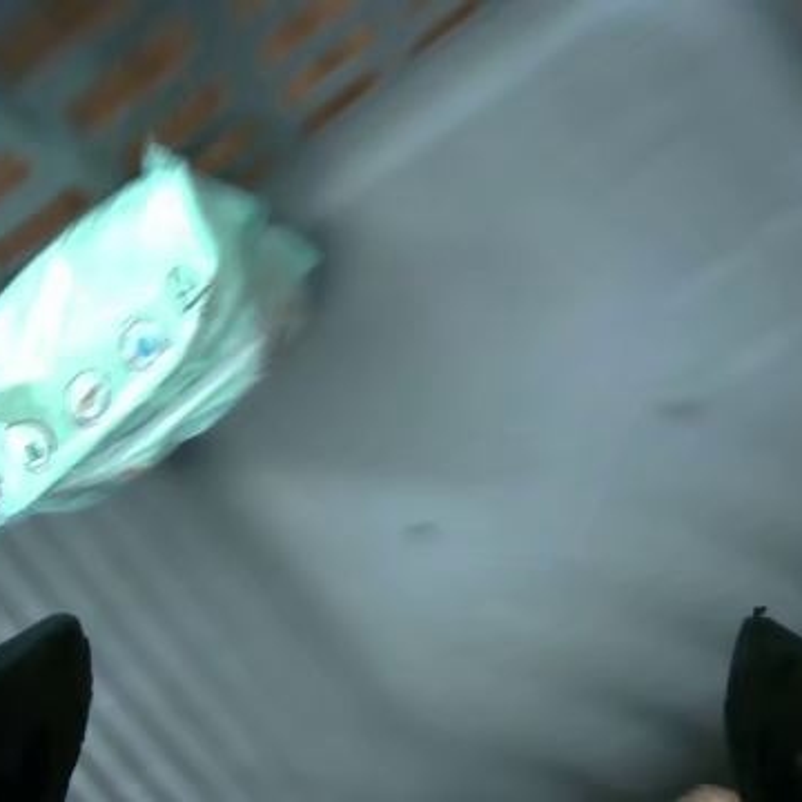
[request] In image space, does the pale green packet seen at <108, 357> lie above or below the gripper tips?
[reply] above
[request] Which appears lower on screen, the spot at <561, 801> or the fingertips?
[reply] the spot at <561, 801>
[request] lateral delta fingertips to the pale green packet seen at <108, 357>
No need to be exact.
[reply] left: 0.06m
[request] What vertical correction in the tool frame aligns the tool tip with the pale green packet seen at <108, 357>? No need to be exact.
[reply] up: 0.01m
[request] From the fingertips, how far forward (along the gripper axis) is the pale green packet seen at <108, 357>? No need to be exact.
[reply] about 0.08m
